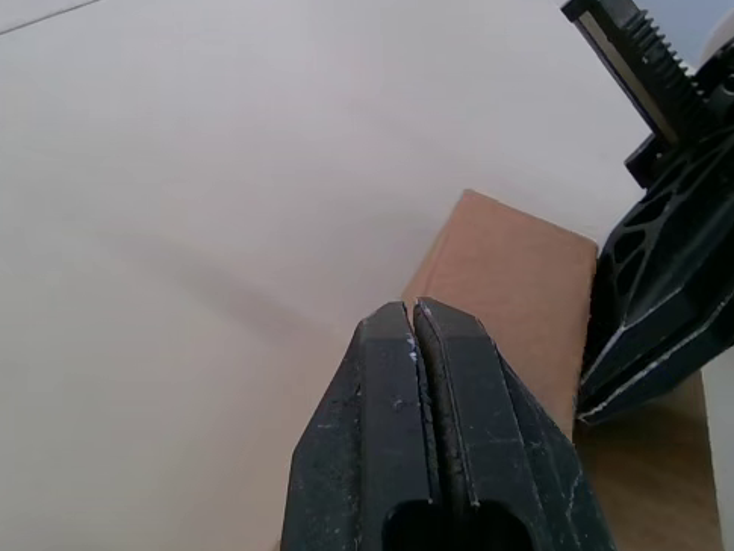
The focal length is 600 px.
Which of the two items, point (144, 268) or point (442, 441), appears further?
point (144, 268)

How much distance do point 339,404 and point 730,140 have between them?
107 mm

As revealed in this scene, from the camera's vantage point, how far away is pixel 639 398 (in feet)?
0.366

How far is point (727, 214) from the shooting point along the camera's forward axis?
116 millimetres

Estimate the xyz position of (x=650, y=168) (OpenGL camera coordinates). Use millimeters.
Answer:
(81, 31, -172)

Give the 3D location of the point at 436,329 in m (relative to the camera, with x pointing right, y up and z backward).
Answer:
(0.009, -0.007, -0.080)

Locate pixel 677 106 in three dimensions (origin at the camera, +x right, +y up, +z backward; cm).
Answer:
(7.5, 4.1, -14.4)

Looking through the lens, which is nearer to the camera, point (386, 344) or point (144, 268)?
point (386, 344)

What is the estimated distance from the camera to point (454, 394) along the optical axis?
6.7 centimetres

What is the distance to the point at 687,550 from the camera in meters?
0.102

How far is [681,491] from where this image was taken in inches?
4.29

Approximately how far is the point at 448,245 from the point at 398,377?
64mm

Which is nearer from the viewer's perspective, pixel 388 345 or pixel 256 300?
pixel 388 345

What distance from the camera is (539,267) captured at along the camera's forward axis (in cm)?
12.4

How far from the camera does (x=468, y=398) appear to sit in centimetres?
6.7

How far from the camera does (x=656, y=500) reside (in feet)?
0.349

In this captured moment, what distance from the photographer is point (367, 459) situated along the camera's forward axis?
0.061 metres

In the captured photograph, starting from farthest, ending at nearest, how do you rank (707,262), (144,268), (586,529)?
(144,268), (707,262), (586,529)

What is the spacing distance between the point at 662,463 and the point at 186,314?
0.137 m

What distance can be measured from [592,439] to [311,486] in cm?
7.2

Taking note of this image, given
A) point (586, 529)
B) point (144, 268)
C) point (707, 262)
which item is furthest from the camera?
point (144, 268)

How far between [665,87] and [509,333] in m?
0.081
